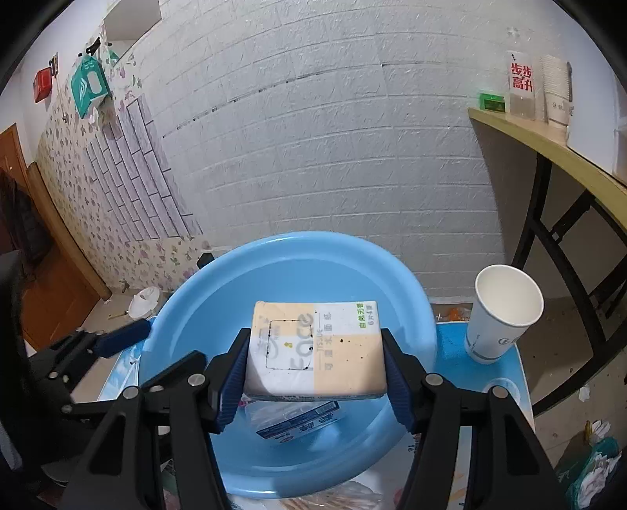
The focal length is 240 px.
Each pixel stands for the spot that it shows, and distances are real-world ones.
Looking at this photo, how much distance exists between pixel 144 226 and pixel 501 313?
4.087 feet

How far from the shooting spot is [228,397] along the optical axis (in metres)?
0.071

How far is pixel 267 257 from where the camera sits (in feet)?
0.925

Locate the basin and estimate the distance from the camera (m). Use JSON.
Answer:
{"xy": [220, 306], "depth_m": 0.269}

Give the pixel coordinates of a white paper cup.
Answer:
(501, 314)

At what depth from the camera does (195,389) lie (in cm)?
6.6

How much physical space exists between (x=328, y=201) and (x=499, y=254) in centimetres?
57.4

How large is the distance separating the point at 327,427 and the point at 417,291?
0.143 meters

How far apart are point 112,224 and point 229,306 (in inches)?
50.13

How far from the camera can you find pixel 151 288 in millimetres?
1072

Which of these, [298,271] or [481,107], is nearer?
[298,271]

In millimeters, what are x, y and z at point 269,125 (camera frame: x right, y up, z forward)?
(-116, 368, 530)

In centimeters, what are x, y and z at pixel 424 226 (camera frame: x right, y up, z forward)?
(31.6, 12.0, 62.6)

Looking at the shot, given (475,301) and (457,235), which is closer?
(475,301)

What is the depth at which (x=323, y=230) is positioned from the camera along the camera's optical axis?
721 millimetres

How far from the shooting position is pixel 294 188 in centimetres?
64.5

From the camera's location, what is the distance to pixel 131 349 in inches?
12.46

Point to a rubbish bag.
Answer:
(595, 471)

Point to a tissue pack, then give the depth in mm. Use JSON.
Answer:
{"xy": [333, 365], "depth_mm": 96}

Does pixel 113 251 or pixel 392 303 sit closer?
pixel 392 303

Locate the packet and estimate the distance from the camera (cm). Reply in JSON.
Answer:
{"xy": [297, 423], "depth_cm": 16.3}

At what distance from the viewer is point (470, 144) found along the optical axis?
433 millimetres
